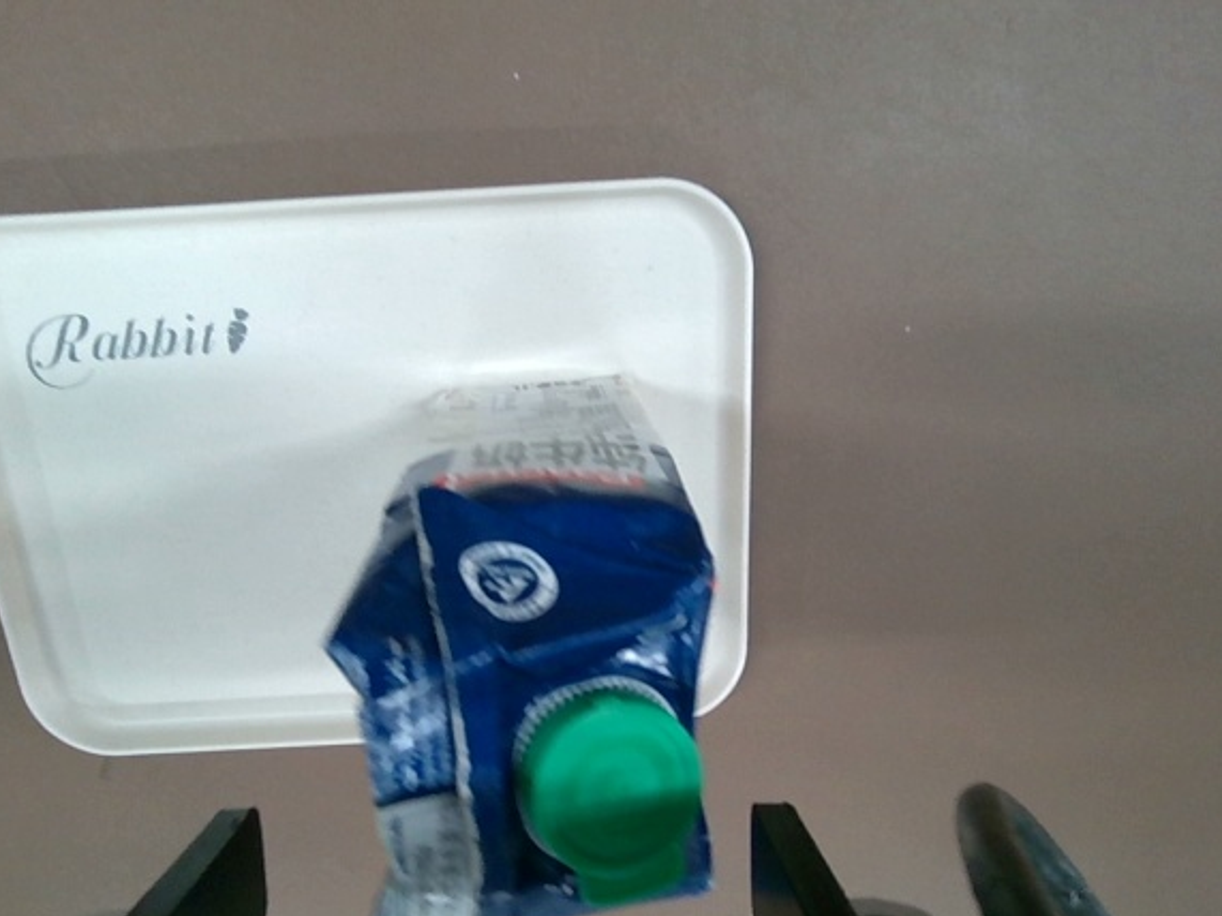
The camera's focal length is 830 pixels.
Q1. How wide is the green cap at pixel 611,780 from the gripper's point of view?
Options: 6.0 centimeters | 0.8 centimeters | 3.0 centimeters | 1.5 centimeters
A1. 3.0 centimeters

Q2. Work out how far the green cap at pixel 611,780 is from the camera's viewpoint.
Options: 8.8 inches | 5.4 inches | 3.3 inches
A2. 5.4 inches

